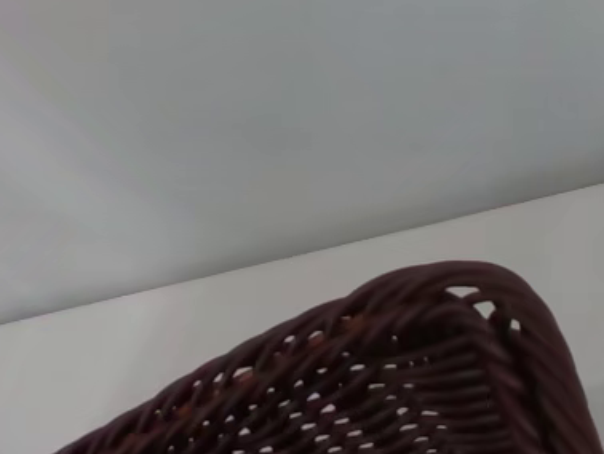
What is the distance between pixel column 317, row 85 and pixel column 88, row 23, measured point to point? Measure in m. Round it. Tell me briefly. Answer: Measured point to point, pixel column 317, row 85 and pixel column 88, row 23 are 0.10 m apart.
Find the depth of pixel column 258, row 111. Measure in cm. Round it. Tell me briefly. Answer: Pixel column 258, row 111 has a depth from the camera of 46 cm.
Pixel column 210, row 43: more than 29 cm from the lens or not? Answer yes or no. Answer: Yes
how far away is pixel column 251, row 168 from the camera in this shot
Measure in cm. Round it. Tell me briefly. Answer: The distance between the lens and pixel column 251, row 168 is 50 cm.
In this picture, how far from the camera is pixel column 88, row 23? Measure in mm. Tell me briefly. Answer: Pixel column 88, row 23 is at a depth of 442 mm.
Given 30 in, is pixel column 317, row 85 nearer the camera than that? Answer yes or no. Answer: Yes
